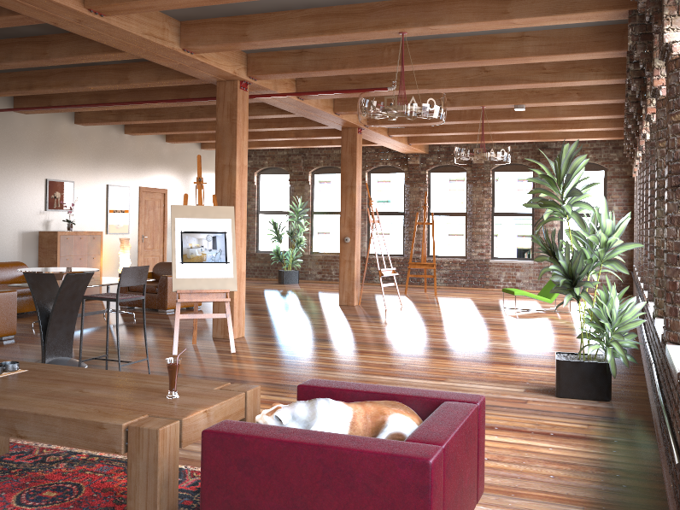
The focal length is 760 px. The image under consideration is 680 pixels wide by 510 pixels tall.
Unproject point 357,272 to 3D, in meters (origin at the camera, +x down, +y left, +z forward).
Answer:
(0.29, -0.30, 13.22)

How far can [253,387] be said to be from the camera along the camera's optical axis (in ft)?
12.3

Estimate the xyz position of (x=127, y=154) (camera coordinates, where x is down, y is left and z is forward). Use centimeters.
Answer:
(-200, 421, 1479)

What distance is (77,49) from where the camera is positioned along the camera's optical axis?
7.88 metres

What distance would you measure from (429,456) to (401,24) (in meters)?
4.94

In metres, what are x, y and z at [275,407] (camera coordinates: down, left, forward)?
(0.64, 0.27, 3.22)

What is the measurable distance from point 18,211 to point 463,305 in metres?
7.73

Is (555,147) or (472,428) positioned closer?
(472,428)

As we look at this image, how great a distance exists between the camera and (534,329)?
10.5m

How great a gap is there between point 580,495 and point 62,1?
506cm

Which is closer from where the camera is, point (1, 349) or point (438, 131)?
point (1, 349)

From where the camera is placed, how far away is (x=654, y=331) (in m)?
6.09

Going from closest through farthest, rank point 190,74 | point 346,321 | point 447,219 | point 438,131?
point 190,74, point 346,321, point 438,131, point 447,219

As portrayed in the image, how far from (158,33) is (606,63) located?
515cm

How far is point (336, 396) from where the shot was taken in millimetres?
3559

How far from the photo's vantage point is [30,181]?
12.3m

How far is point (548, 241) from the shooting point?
6.34 meters

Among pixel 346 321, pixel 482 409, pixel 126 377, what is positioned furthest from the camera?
pixel 346 321

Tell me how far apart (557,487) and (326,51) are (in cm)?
578

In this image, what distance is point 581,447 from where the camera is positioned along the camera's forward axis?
4.84 metres

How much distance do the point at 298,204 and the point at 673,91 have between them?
14415 millimetres

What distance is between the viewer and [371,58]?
327 inches

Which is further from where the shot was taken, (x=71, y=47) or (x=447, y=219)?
(x=447, y=219)
